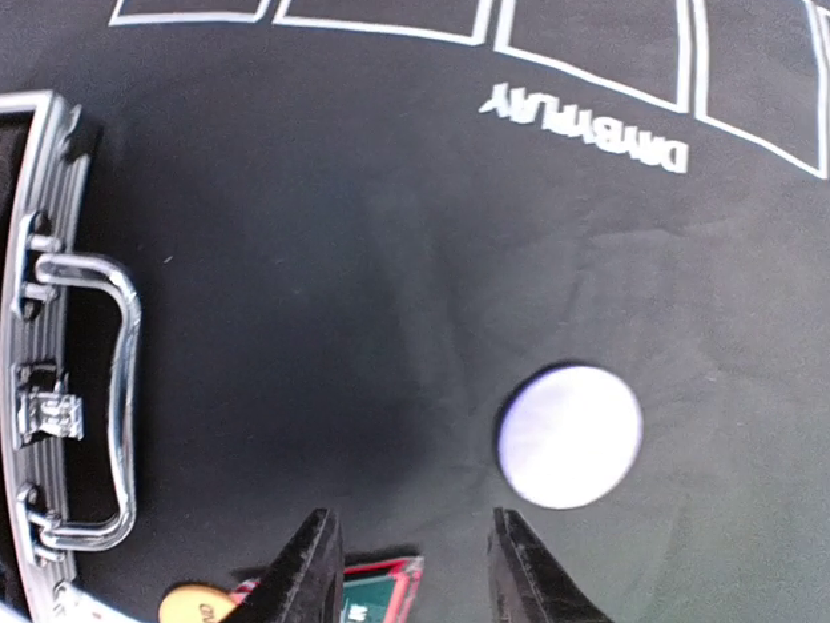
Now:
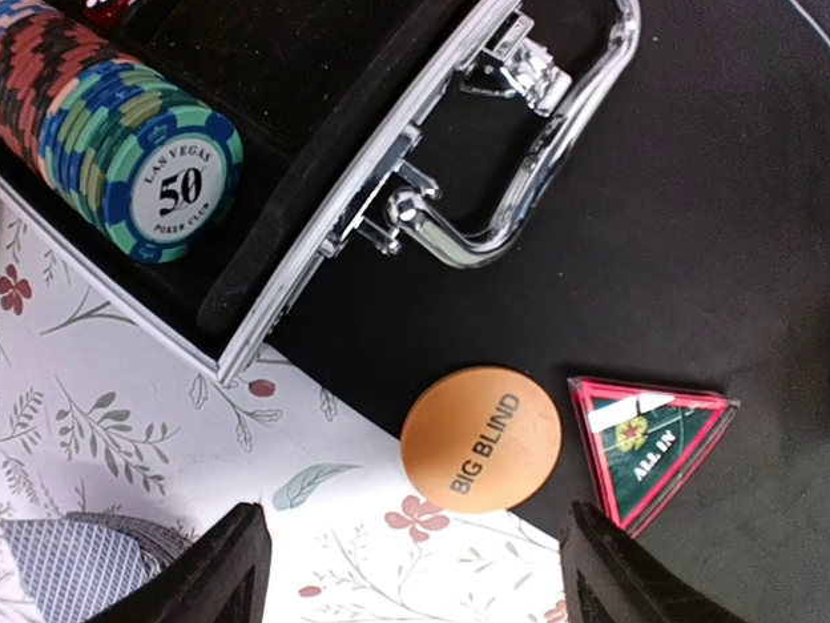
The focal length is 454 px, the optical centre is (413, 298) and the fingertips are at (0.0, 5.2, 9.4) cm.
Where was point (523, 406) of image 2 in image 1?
[217, 609]
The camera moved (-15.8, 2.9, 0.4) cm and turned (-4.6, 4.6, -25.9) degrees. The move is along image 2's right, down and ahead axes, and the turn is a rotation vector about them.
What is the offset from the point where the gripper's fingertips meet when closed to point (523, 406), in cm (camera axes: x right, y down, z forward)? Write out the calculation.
Match in image 1: (217, 609)
Lens distortion: too large to triangulate
Estimated depth ≈ 12.8 cm
Right of the camera ≈ 3.2 cm
Down from the camera ≈ 3.2 cm
From the fingertips = (right, down, depth) − fingertips = (3.2, 3.2, 12.8) − (0.0, 5.2, 9.4) = (3.2, -2.0, 3.4) cm
Is that point where the fingertips would close? no
